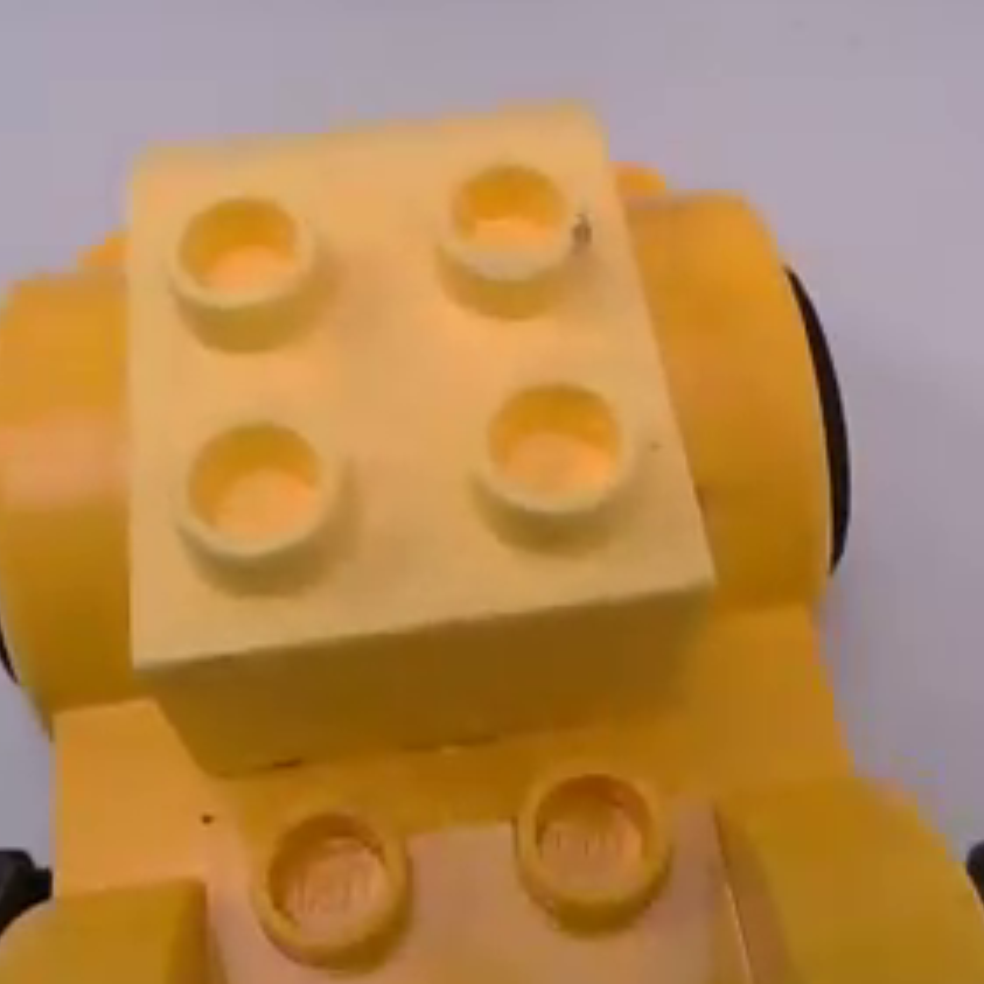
Determine whether the small pale yellow plastic brick at (400, 393) is wider than 0.8 inches. Answer: yes
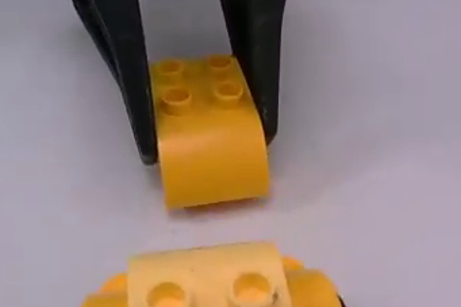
Determine whether the yellow block at (212, 152) is wider than 2 inches. Answer: no
